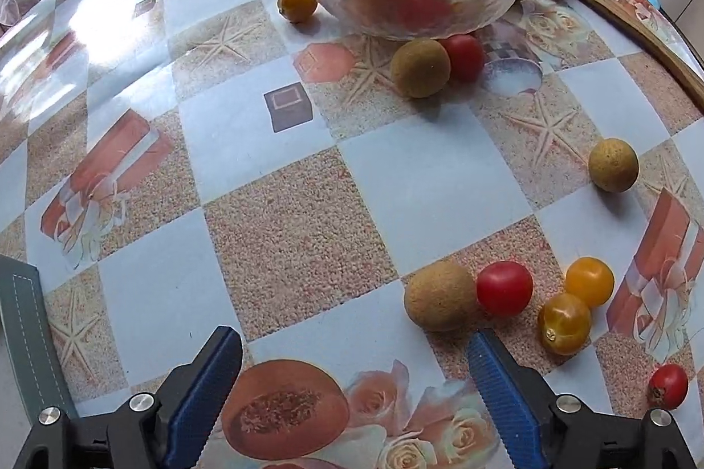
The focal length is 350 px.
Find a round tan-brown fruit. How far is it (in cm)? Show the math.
Position in the image: (439, 296)
Endpoints: (437, 262), (441, 330)
Apparent size = √((441 - 437)² + (330 - 262)²) = 68 px
True size ≈ 2.5 cm
Distance = focal length × true size / apparent size = 350 × 2.5 / 68 = 12.9 cm
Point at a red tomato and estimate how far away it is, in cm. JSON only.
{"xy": [503, 284], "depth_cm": 11.8}
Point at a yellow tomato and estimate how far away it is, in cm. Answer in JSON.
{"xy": [588, 278], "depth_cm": 11.7}
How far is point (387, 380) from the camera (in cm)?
12.7
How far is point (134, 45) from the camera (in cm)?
18.1
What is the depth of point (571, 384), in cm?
12.0
